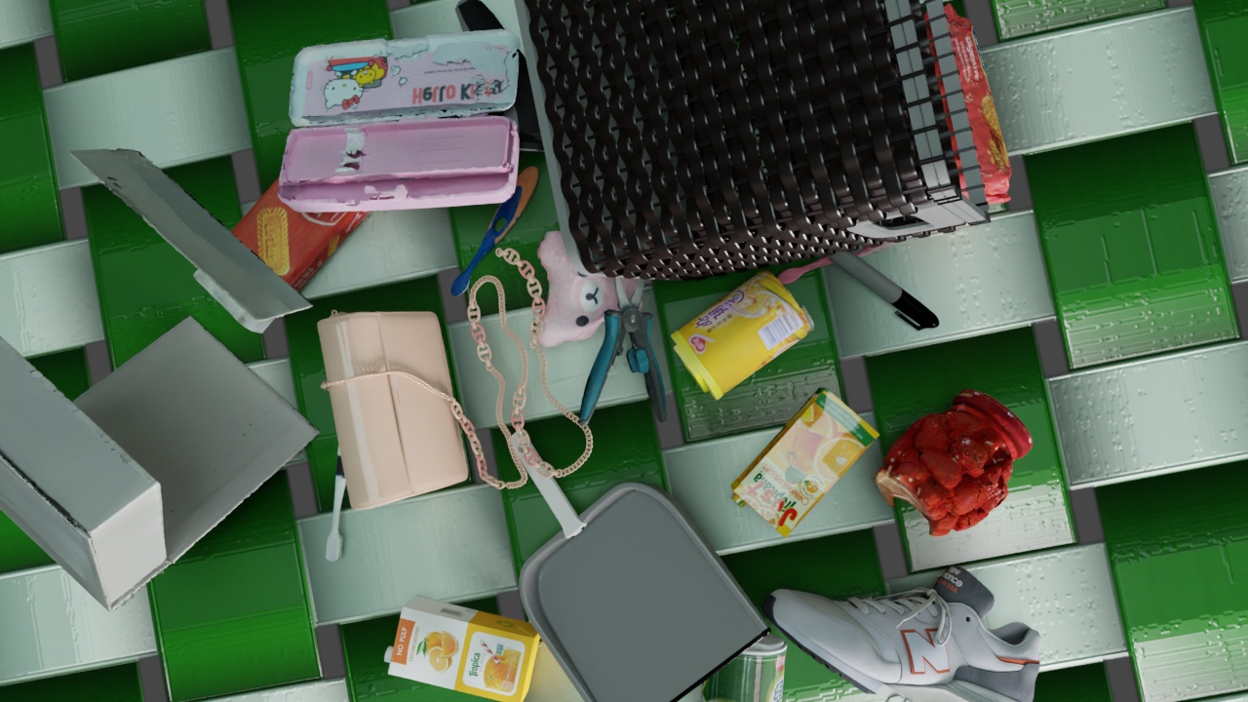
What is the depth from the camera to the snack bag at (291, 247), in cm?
79.0
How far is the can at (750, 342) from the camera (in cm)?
74.8
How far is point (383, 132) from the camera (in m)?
0.725
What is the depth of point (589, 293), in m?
0.741
